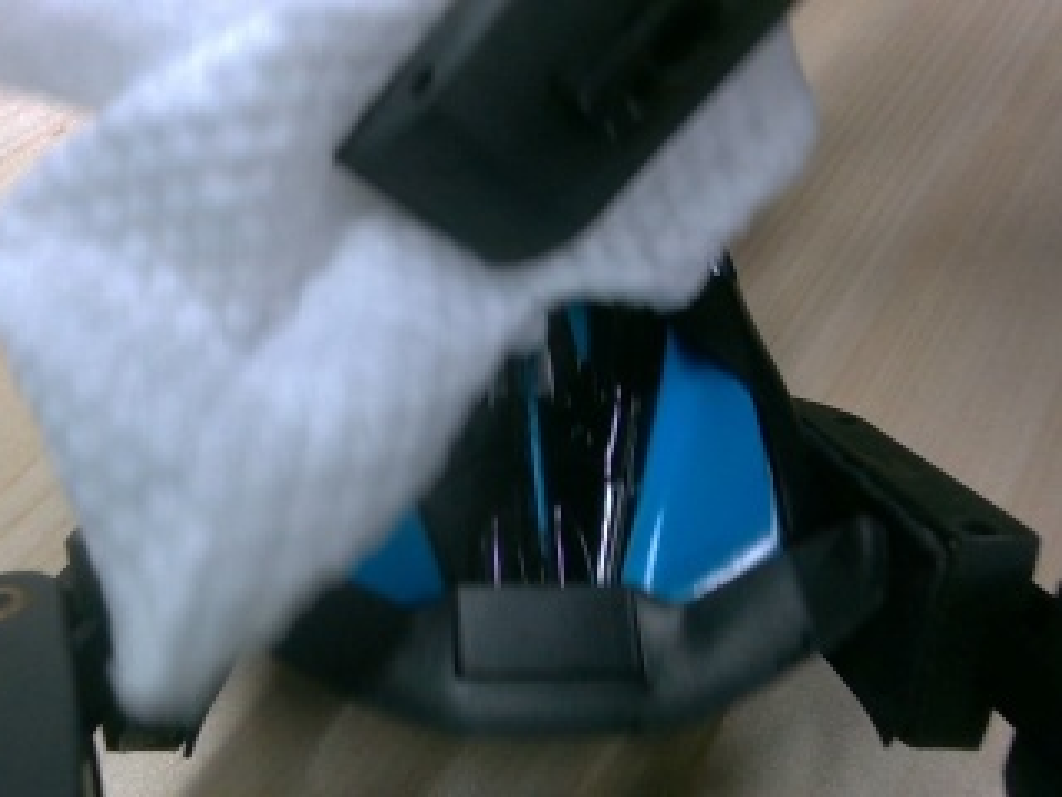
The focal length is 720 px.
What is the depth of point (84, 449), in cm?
5.7
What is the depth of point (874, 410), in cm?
11.6
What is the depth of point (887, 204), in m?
0.14
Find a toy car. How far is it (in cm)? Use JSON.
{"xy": [688, 483], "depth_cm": 7.8}
